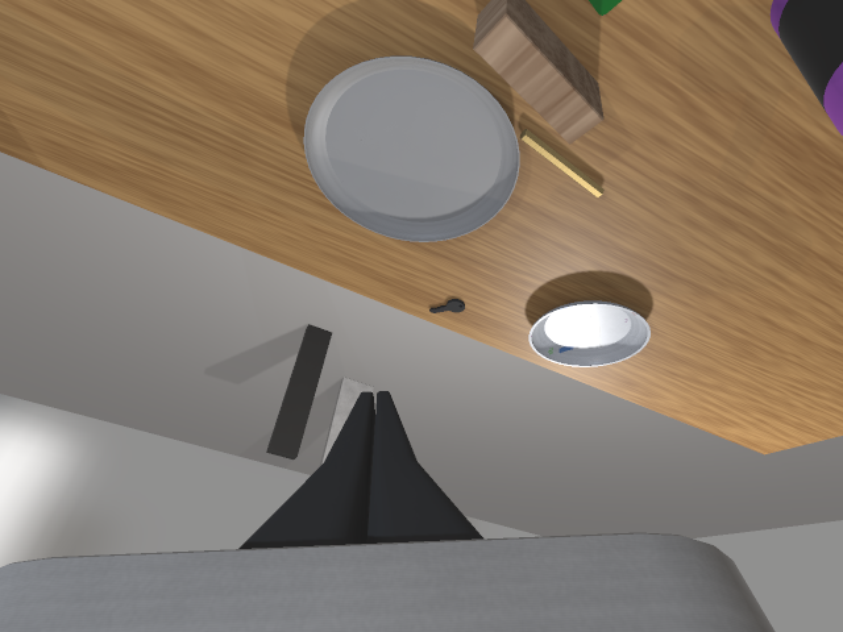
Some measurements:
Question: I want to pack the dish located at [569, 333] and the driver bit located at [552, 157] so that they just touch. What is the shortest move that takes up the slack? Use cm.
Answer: 11.5

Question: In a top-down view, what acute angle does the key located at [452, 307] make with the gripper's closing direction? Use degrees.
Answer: 17

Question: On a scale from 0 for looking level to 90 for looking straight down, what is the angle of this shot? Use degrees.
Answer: 35

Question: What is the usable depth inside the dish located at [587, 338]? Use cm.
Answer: 1.3

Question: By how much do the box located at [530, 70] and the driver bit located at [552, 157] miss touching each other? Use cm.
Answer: 2.5

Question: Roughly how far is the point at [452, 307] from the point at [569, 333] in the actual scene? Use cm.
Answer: 12.7

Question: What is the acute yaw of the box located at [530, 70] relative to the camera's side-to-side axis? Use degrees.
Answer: 39

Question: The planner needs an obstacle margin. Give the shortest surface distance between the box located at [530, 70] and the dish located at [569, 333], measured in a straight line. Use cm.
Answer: 18.7

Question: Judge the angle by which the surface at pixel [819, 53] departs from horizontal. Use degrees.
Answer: 90

